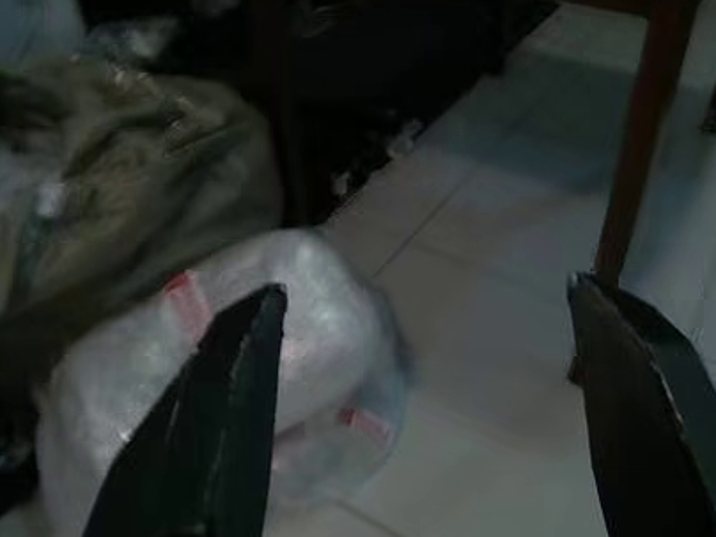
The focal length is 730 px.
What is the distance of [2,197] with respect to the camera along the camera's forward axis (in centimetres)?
96.0

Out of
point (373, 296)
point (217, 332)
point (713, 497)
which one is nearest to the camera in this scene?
point (713, 497)

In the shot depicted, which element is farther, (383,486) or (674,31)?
(383,486)

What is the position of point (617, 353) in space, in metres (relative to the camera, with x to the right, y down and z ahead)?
(0.034, 0.011, 0.094)

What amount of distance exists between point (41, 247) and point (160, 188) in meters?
0.163

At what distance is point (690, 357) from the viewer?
0.287ft

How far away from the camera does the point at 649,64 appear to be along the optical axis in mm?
814

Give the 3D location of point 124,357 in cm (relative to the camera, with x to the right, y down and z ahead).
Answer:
(-29.6, 11.1, 94.0)

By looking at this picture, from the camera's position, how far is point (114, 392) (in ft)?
2.997

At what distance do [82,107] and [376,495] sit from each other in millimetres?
702

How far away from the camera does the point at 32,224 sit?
2.893 feet

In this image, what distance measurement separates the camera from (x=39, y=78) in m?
1.033

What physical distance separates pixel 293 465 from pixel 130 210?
1.307ft

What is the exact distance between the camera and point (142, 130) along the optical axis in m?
1.026

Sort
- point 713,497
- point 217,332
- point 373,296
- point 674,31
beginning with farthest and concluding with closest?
1. point 373,296
2. point 674,31
3. point 217,332
4. point 713,497

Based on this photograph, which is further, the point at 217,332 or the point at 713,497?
the point at 217,332

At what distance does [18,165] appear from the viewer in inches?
39.49

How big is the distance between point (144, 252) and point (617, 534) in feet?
3.117

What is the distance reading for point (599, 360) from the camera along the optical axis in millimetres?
100

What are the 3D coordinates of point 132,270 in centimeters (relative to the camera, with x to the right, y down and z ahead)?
(-30.3, 0.1, 98.3)

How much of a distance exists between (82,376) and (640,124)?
755mm

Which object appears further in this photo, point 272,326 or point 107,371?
point 107,371

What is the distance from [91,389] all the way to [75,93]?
1.460ft
